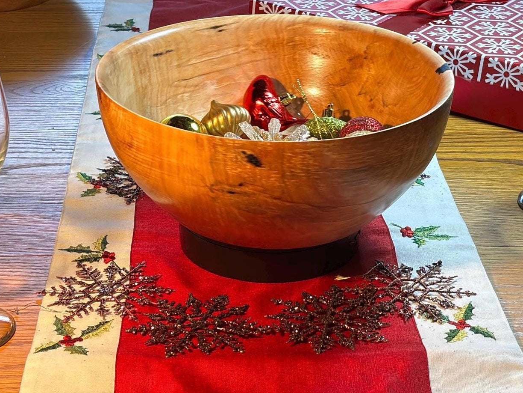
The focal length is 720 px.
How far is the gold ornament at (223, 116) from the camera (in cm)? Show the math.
Edge pixels: (201, 120), (250, 120)
Physical size ~ 4.5 cm
Size in the image = 250 - 201 = 49 px
Depth = focal length * physical size / size in the image = 720 * 4.5 / 49 = 66.1 cm
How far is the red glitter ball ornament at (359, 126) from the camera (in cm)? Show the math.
Edge pixels: (339, 133), (384, 126)
Physical size ~ 3.9 cm
Size in the image = sqrt((384 - 339)**2 + (133 - 126)**2) = 46 px
Depth = focal length * physical size / size in the image = 720 * 3.9 / 46 = 61.0 cm
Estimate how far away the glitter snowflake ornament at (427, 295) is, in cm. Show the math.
Edge pixels: (364, 274), (475, 294)
Physical size ~ 8.9 cm
Size in the image = sqrt((475 - 364)**2 + (294 - 274)**2) = 113 px
Depth = focal length * physical size / size in the image = 720 * 8.9 / 113 = 56.7 cm
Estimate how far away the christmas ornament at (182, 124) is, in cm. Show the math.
Edge pixels: (161, 121), (207, 131)
Physical size ~ 3.9 cm
Size in the image = sqrt((207 - 161)**2 + (131 - 121)**2) = 47 px
Depth = focal length * physical size / size in the image = 720 * 3.9 / 47 = 59.7 cm
